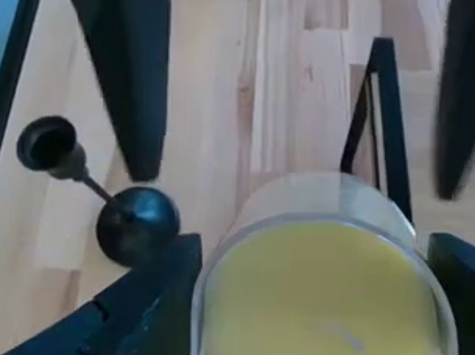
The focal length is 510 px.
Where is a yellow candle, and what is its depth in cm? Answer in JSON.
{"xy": [318, 330], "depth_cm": 9.2}
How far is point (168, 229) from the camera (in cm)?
41.2
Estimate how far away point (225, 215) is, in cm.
42.5
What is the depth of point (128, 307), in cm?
7.1
